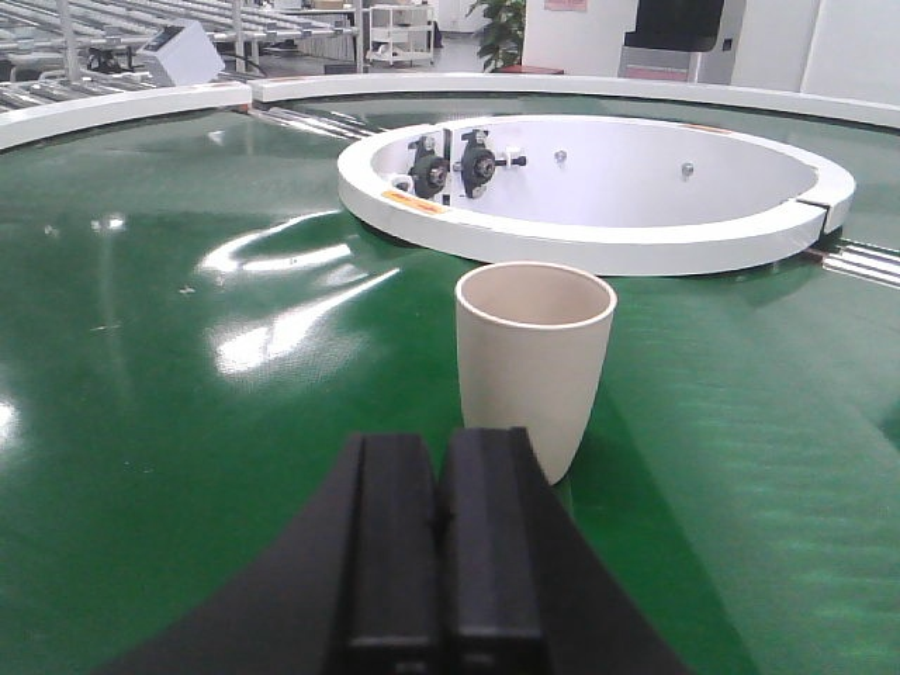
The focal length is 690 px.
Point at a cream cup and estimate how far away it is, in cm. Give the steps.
Position in the image: (536, 363)
Edge pixels: (458, 352), (598, 383)
Apparent size = √((598 - 458)² + (383 - 352)²) = 143 px
Real size ≈ 7.0 cm
Distance = focal length × real size / apparent size = 690 × 7.0 / 143 = 33.8 cm
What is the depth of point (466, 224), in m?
0.62
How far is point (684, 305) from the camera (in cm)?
55.7
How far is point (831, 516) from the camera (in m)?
0.35
